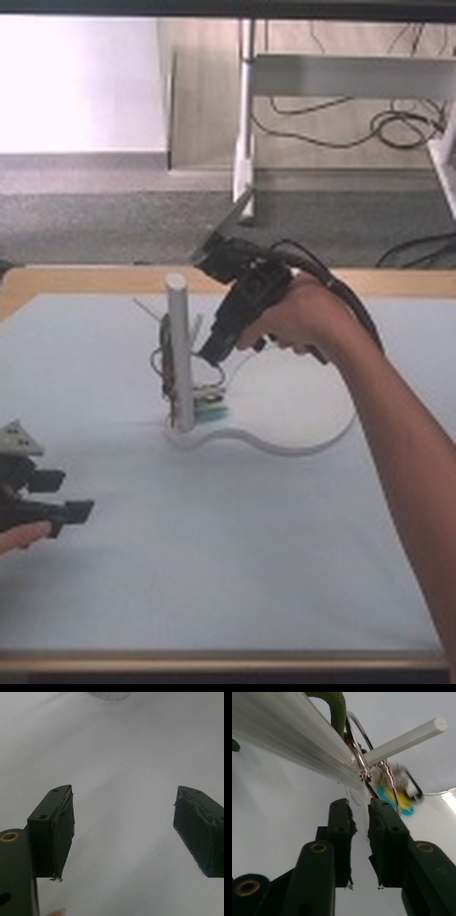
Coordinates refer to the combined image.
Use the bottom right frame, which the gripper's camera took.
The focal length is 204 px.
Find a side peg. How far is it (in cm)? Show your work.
Location: (406, 739)
Edges: (365, 761), (446, 721)
Size in pixels = √((446 - 365)² + (761 - 721)²) = 90 px
True size ≈ 4.4 cm
Depth = focal length · true size / size in pixels = 204 · 4.4 / 90 = 10.0 cm
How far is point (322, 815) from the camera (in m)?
0.278
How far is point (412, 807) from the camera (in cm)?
23.4
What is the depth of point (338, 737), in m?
0.082
